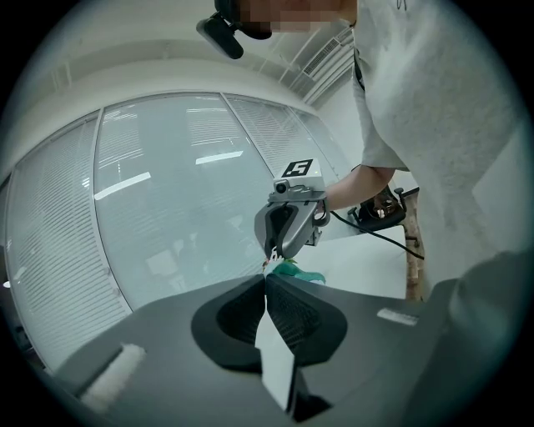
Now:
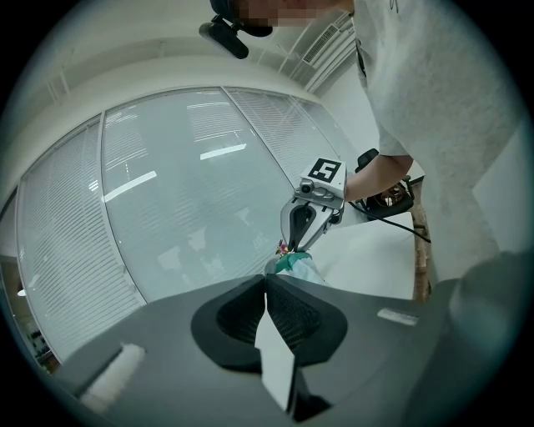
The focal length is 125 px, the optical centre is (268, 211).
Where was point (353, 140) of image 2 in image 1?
[347, 153]
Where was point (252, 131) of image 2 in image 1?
[247, 139]
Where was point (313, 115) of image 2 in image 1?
[309, 127]
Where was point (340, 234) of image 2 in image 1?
[331, 246]
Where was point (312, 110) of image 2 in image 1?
[309, 122]
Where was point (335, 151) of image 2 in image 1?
[329, 162]
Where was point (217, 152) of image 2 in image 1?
[212, 158]
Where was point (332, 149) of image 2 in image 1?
[326, 160]
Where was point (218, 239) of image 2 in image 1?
[207, 246]
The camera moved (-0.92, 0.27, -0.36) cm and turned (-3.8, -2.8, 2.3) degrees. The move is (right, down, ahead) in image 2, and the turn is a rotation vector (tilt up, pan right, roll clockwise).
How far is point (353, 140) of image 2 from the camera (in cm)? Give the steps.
In image 1: (347, 153)
Lens distortion: too large to triangulate
Estimated depth ≈ 197.0 cm
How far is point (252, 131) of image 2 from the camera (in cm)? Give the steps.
In image 1: (247, 139)
Lens distortion: too large to triangulate
Estimated depth ≈ 89.2 cm
